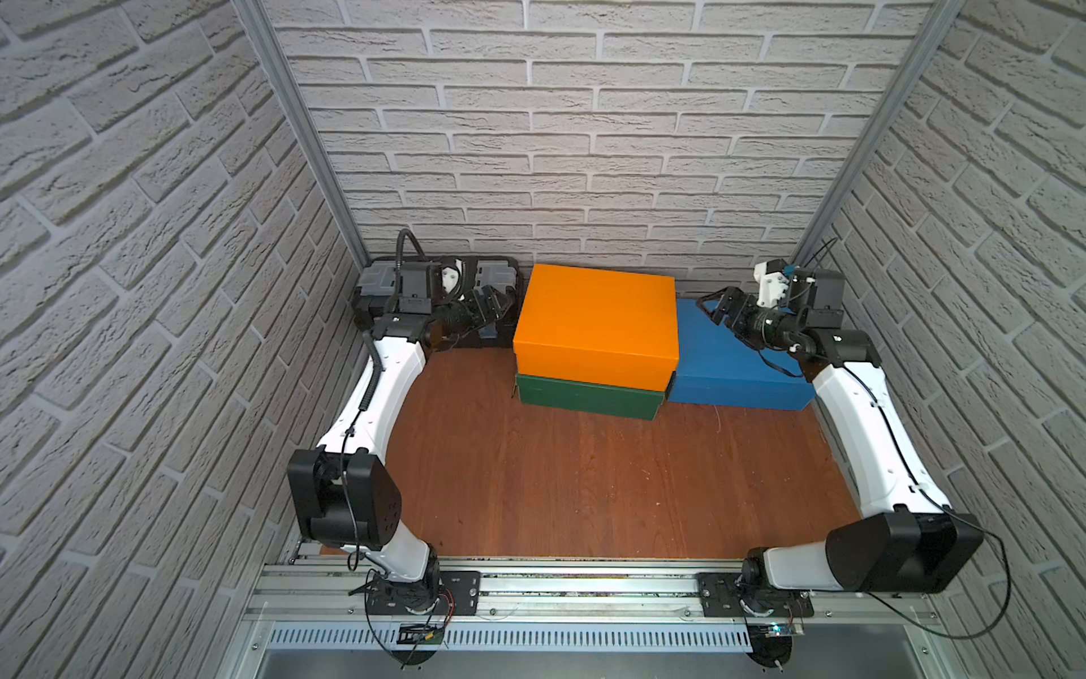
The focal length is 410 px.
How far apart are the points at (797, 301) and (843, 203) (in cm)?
57.7
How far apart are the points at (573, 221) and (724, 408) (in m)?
0.607
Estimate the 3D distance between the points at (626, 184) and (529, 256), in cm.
32.6
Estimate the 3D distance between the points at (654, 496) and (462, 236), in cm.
80.2
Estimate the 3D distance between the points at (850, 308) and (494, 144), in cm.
89.2
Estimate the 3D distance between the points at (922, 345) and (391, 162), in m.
1.152
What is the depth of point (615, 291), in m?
0.934
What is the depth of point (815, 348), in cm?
53.3
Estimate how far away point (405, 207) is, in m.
1.028
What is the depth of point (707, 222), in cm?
106.6
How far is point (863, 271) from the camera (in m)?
0.904
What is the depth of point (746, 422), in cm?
99.1
